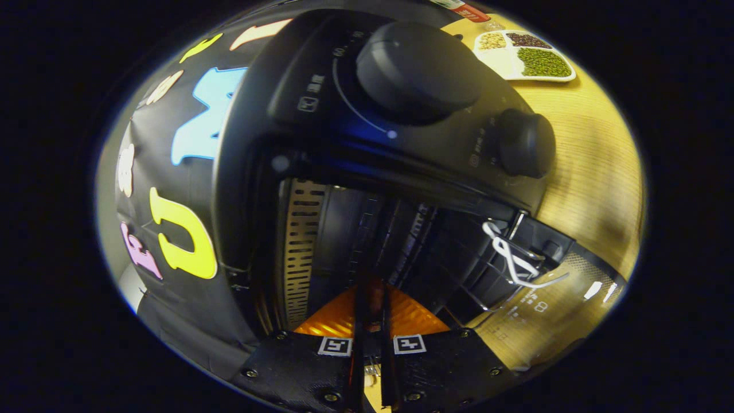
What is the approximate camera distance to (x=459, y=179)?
0.206ft

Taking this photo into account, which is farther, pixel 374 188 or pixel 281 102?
pixel 374 188

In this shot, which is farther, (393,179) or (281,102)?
(393,179)

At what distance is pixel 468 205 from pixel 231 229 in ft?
0.313

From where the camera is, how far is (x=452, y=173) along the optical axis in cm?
6.0

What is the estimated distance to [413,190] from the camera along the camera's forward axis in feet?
0.209

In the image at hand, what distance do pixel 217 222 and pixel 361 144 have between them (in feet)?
0.181

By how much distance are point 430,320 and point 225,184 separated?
117mm

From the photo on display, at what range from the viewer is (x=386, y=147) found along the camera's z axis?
0.051m

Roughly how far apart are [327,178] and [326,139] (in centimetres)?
1.4

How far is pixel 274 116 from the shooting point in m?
0.039

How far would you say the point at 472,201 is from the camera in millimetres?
74

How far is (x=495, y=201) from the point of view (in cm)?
7.9

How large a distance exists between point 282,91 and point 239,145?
0.021m

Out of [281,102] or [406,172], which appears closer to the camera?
[281,102]

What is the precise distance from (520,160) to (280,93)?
87 millimetres

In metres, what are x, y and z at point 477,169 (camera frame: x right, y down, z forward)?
(0.043, -0.018, 0.062)

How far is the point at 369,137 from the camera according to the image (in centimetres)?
4.8

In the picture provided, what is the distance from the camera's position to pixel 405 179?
60 mm

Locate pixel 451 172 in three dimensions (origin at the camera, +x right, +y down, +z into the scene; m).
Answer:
(0.029, -0.015, 0.060)

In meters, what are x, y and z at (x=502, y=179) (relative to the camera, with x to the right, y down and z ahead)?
(0.063, -0.016, 0.068)
